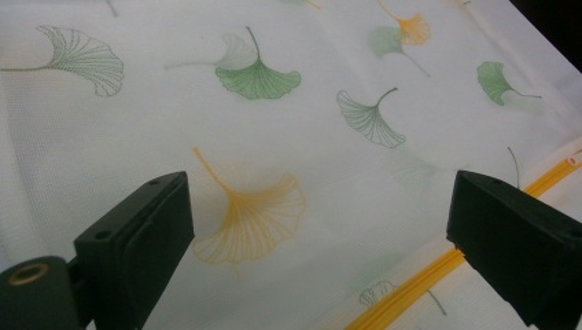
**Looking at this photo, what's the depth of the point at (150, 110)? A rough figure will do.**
16 centimetres

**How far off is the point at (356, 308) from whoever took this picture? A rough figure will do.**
15 centimetres

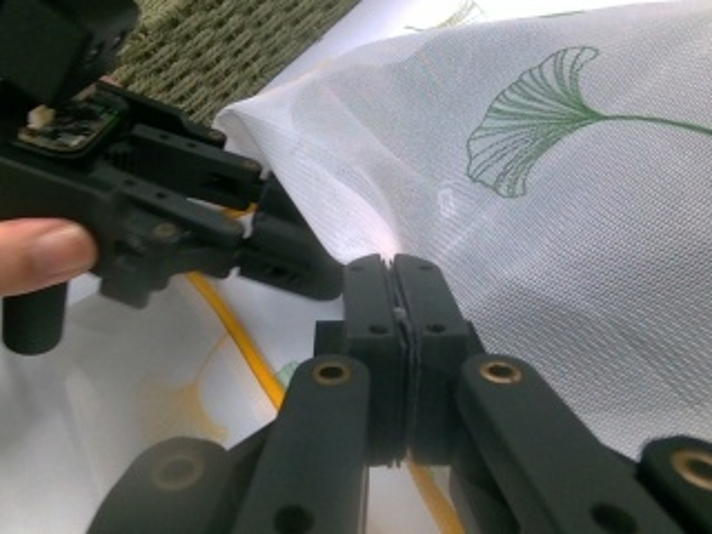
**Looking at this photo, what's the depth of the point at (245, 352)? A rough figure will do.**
22 centimetres

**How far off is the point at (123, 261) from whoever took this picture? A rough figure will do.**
15 centimetres

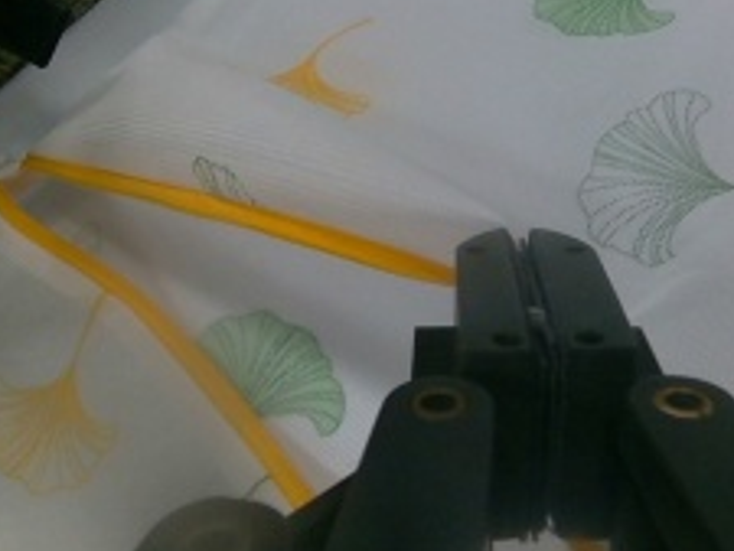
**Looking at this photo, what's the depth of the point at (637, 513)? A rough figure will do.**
7 centimetres

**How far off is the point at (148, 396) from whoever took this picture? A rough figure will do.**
21 centimetres

